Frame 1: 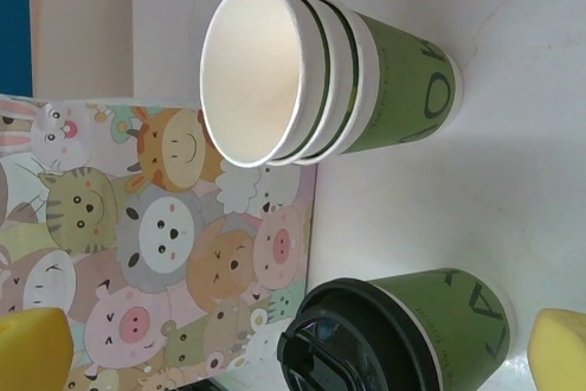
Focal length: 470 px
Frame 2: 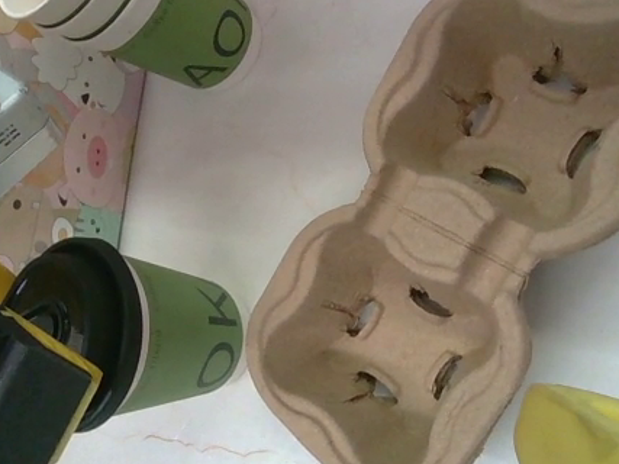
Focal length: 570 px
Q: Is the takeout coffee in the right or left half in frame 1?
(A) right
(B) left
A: (A)
